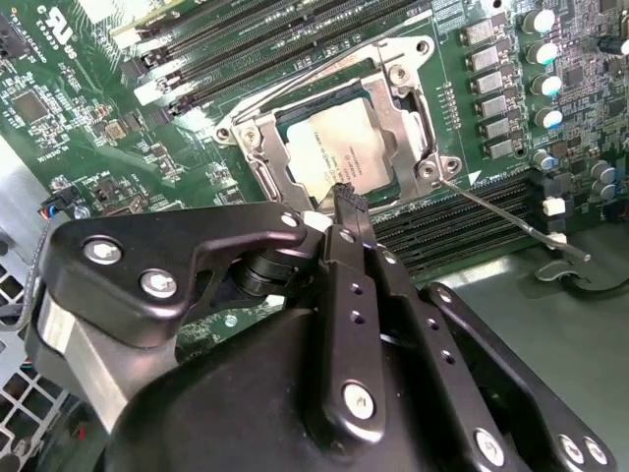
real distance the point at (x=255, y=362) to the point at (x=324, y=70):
13.2 cm
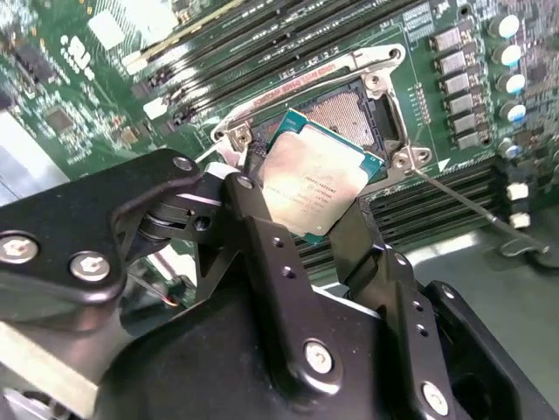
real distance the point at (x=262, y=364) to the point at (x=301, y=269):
2.6 cm
